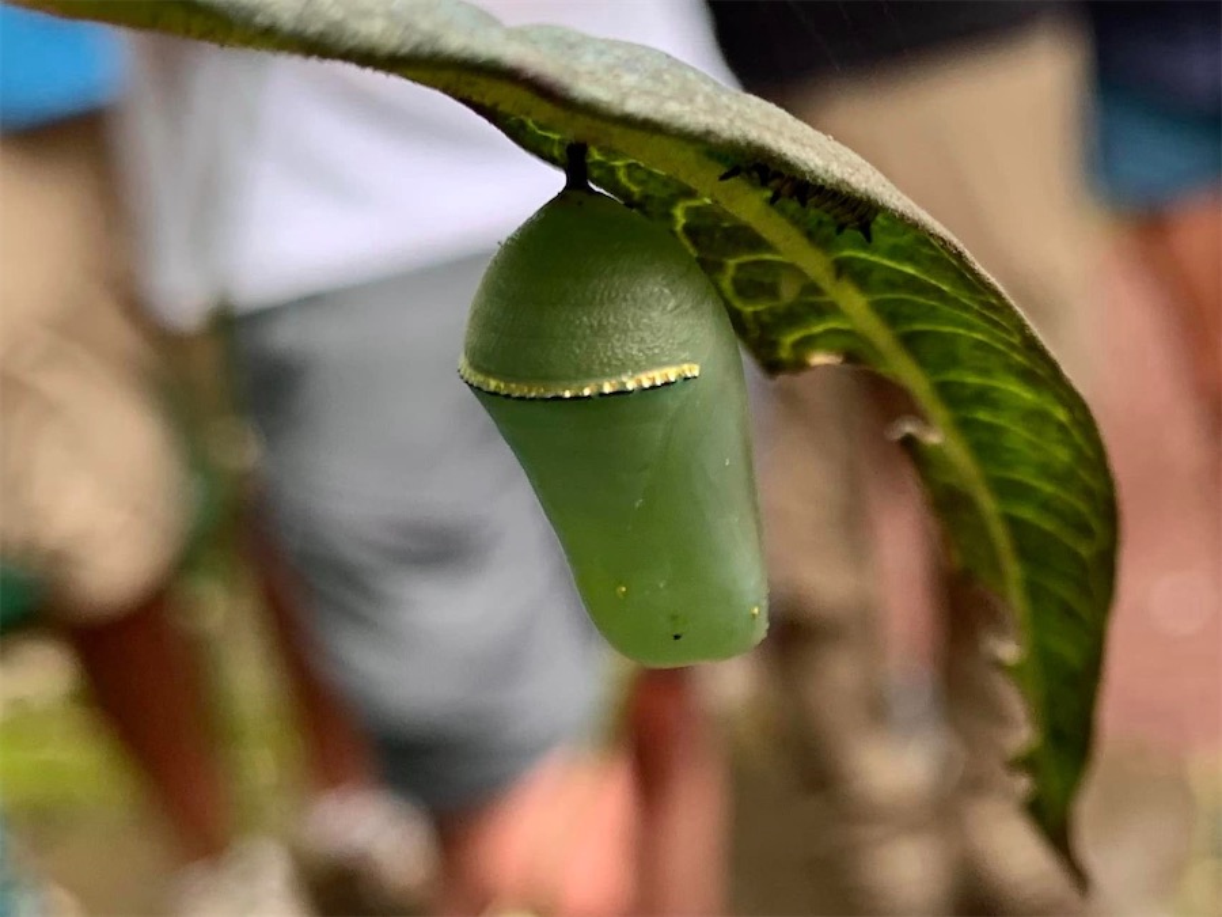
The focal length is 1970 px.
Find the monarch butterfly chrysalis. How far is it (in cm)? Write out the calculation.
Location: (627, 423)
Edges: (570, 150), (709, 659)
Apparent size = √((709 − 570)² + (659 − 150)²) = 528 px
True size ≈ 2.8 cm
Depth = focal length × true size / apparent size = 1970 × 2.8 / 528 = 10.4 cm
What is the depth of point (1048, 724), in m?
0.120
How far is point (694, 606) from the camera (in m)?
0.109
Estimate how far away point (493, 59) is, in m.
0.072
